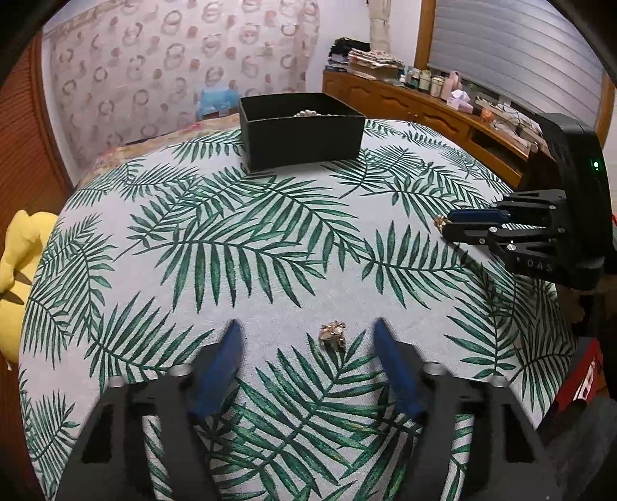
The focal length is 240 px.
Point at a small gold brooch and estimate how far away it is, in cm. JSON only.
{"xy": [332, 333], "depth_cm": 12.5}
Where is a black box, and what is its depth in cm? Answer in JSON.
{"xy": [277, 138], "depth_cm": 21.1}
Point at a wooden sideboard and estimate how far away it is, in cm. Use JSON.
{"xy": [373, 98], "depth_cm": 138.8}
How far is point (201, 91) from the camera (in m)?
1.426
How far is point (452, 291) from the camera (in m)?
0.154
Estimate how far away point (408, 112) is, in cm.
118.9
